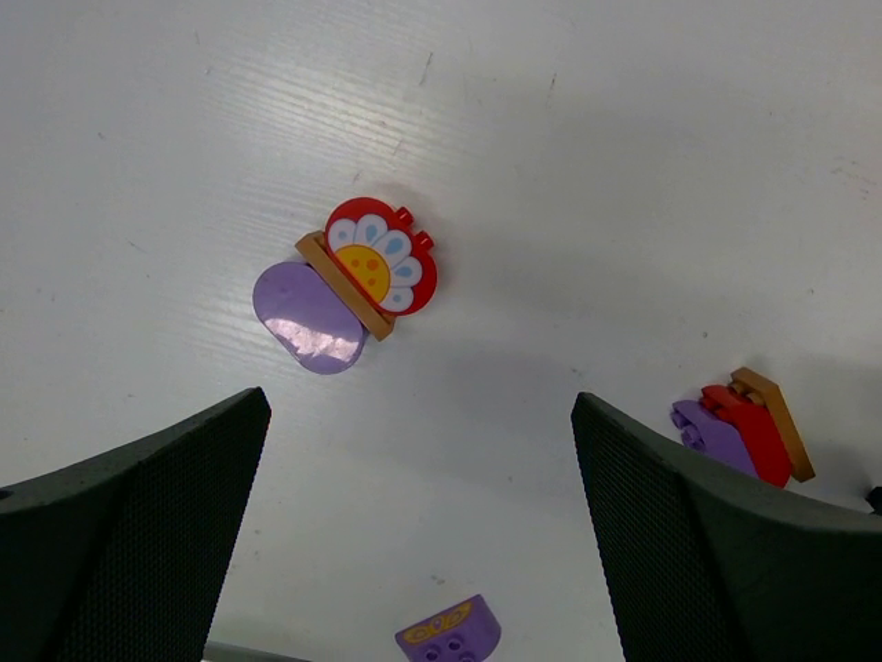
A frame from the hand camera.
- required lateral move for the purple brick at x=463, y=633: Right
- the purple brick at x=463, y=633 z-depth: 33.4 centimeters
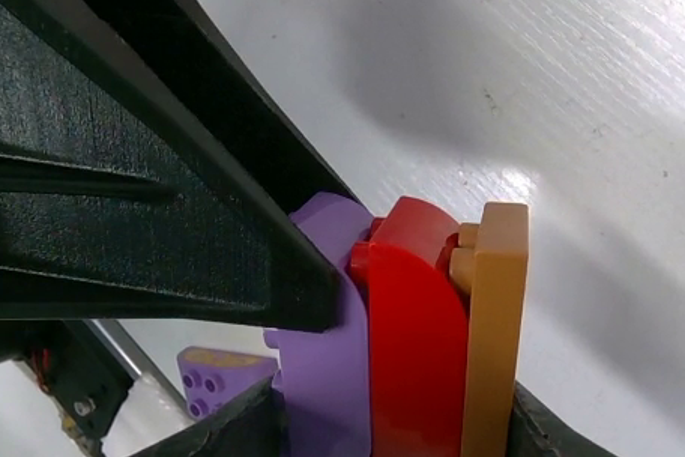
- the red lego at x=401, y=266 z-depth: 10.8 centimeters
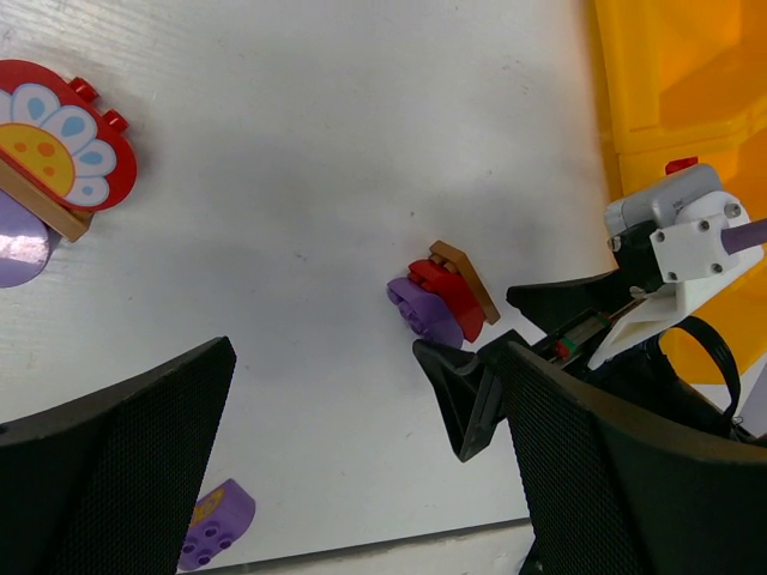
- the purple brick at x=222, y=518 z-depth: 30.3 centimeters
